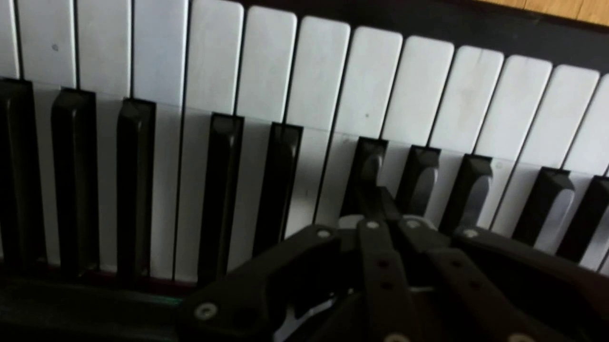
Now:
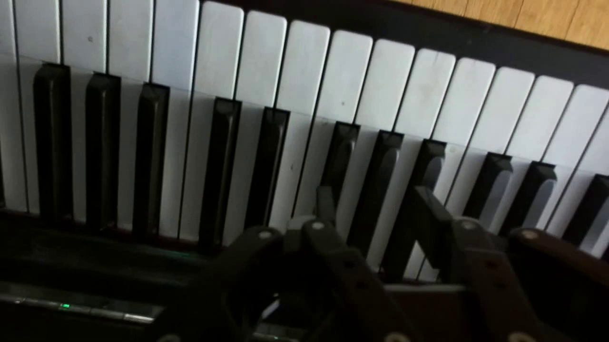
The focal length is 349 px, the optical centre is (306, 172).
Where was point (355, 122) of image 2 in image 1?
[381, 137]
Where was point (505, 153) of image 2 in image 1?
[562, 167]
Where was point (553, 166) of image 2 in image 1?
out of view
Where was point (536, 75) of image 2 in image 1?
[601, 73]
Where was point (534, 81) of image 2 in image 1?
[599, 81]
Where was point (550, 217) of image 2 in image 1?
out of view
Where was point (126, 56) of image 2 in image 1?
[101, 67]
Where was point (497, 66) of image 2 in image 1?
[554, 65]
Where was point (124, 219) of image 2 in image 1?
[107, 259]
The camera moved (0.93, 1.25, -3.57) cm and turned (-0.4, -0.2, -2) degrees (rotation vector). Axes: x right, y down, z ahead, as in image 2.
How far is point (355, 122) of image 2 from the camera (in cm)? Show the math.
Match in image 1: (381, 137)
Lens distortion: small
Corrected for the turn = (381, 137) rotated by (0.4, 0.2, 2) degrees = (384, 137)
Parallax in x = 384 - 355 = 29 px
Pixels from centre = 384 - 306 = 78 px
Depth = (focal length · move right - pixels from centre · move ahead) / parallax = (349 · 0.93 - 78 · (-3.57)) / 29 = (324.57 - (-278.46)) / 29 = 603.03 / 29 = 20.8 cm
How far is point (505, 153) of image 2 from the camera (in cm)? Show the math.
Match in image 1: (562, 167)
Lens distortion: small
Corrected for the turn = (562, 167) rotated by (0.4, 0.2, 2) degrees = (564, 174)
Parallax in x = 564 - 505 = 59 px
Pixels from centre = 564 - 306 = 258 px
Depth = (focal length · move right - pixels from centre · move ahead) / parallax = (349 · 0.93 - 258 · (-3.57)) / 59 = (324.57 - (-921.06)) / 59 = 1245.63 / 59 = 21.1 cm
